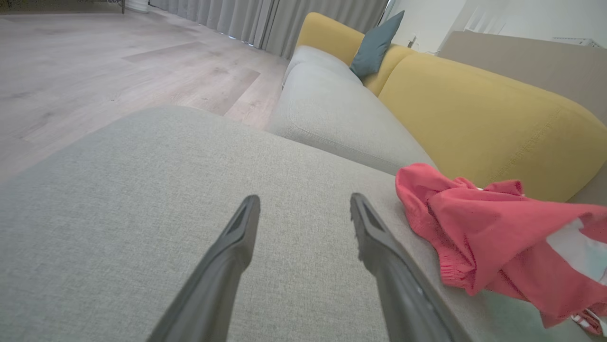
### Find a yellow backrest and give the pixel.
(473, 114)

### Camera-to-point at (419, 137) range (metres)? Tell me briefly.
Maybe 0.990 m.

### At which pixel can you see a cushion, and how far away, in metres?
(118, 213), 0.202 m

